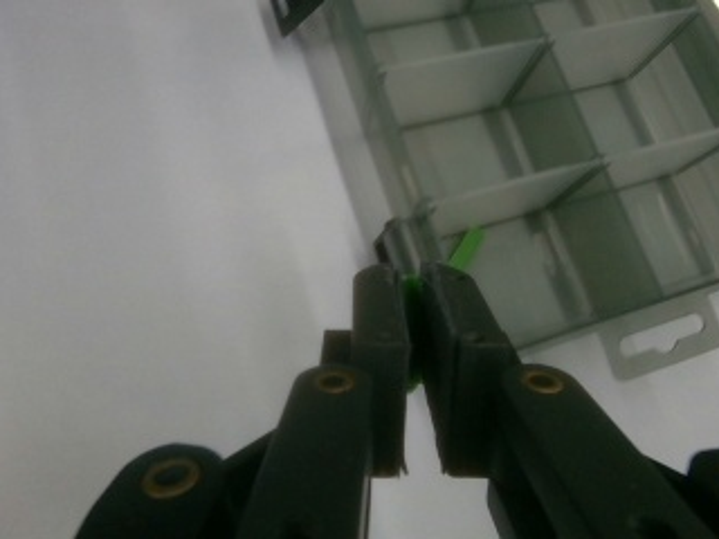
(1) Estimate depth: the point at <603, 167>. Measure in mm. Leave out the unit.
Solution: 158
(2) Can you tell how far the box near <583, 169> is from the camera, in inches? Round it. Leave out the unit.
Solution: 6
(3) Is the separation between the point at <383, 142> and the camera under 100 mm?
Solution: no
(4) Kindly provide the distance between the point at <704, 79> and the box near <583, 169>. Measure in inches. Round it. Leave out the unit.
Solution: 3
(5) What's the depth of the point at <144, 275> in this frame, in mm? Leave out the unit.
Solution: 174
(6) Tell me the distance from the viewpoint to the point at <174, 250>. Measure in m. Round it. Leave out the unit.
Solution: 0.18
